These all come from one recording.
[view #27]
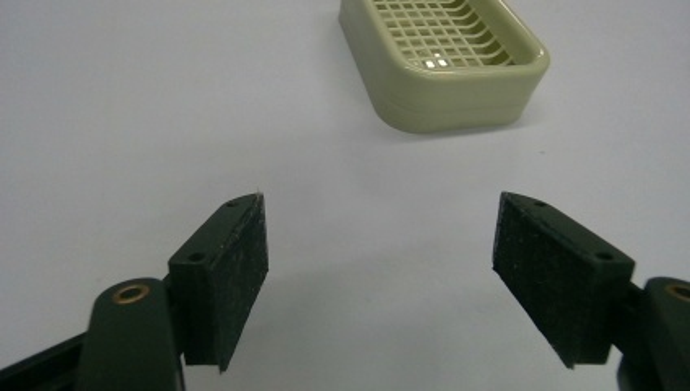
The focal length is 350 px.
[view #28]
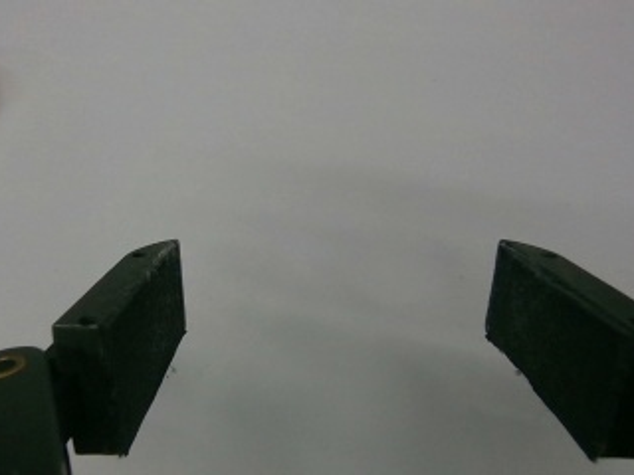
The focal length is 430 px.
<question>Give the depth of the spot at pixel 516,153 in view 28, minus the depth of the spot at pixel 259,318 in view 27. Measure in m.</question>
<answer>0.053</answer>
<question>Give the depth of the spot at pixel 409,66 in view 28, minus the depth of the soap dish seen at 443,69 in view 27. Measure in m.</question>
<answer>0.049</answer>
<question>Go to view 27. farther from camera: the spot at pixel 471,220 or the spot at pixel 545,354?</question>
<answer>spot at pixel 471,220</answer>
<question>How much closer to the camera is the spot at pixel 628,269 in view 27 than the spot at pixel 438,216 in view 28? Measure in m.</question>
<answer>0.089</answer>
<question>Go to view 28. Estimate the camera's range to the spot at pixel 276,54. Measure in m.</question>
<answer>0.213</answer>
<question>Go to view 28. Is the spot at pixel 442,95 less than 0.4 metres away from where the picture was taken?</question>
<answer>yep</answer>
